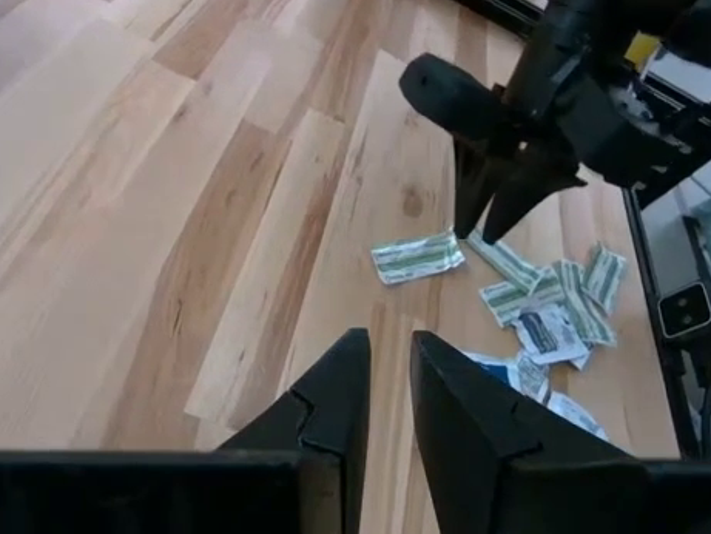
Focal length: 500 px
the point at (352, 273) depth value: 13.8 inches
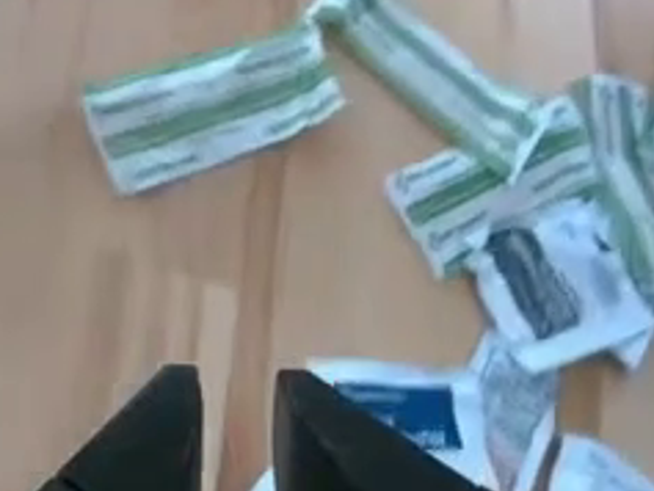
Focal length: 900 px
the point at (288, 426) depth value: 3.7 inches
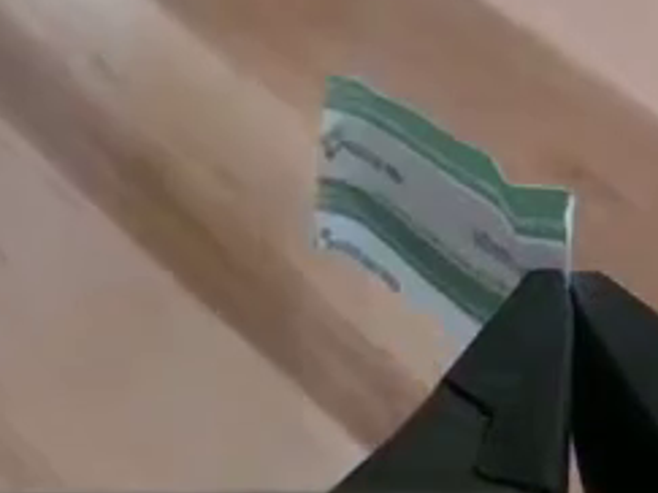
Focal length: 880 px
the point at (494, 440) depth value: 2.6 inches
